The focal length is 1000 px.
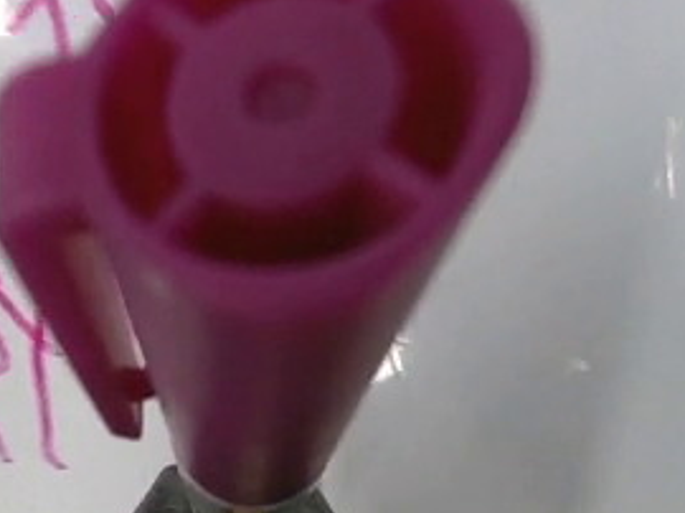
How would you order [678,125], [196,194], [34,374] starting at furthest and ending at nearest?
[34,374] > [678,125] > [196,194]

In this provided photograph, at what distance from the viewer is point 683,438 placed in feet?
0.60

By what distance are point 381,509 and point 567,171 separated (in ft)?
0.25

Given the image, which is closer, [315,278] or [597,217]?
[315,278]

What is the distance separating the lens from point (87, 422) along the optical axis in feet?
0.69

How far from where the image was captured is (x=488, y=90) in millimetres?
54

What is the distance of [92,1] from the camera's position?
0.609ft

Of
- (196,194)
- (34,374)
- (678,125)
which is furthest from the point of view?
(34,374)

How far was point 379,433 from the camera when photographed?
0.20 meters

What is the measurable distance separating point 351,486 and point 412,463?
14 millimetres

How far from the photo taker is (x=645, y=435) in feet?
0.60

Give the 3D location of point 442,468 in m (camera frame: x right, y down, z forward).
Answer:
(0.020, 0.042, 0.194)

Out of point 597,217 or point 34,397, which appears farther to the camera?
point 34,397

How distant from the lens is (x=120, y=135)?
53 mm

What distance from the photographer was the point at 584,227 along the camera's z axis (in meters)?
0.18

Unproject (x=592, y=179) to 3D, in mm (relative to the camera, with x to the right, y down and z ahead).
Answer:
(42, -12, 174)

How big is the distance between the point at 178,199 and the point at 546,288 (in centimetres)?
13.6

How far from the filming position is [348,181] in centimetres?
5.2

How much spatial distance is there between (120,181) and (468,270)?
0.441 ft

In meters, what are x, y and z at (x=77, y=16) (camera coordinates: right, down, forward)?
(-0.049, -0.044, 0.187)

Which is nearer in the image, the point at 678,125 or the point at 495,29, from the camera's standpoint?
the point at 495,29

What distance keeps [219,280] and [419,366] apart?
5.49 inches

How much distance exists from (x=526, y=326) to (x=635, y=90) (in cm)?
4.4
